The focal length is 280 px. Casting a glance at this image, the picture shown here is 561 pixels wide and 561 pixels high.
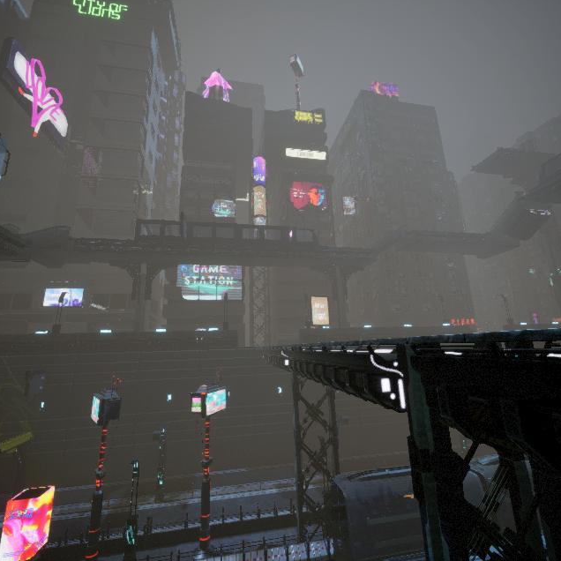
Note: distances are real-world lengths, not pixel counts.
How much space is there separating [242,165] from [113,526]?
52.5 meters

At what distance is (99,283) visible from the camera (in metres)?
44.6

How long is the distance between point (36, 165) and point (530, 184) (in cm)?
8581

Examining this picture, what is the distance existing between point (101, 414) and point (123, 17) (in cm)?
7641

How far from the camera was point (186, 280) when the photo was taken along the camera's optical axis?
42.6 m

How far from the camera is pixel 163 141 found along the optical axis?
77.6m

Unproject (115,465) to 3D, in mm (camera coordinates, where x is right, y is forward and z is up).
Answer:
(-15969, 27282, -17841)

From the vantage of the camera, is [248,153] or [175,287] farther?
[248,153]

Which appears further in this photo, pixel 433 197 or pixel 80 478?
pixel 433 197

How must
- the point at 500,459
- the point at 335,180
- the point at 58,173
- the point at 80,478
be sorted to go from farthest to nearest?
the point at 335,180, the point at 58,173, the point at 80,478, the point at 500,459

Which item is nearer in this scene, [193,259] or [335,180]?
[193,259]

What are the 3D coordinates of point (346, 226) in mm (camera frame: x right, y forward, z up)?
(14807, 63532, 12232)

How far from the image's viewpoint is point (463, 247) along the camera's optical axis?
43.9 meters

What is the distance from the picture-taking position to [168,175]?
7700 centimetres

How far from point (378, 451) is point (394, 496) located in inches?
772

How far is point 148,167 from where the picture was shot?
56.3 meters

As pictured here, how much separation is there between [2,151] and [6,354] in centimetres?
2042

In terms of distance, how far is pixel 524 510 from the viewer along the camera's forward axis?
22.5 ft

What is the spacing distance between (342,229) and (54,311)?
56.4 m

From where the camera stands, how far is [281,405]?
31127 millimetres

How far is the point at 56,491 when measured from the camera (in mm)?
25290

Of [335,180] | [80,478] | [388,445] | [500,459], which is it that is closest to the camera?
[500,459]

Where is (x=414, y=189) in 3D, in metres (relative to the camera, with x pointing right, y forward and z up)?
(25.25, 53.33, 17.26)
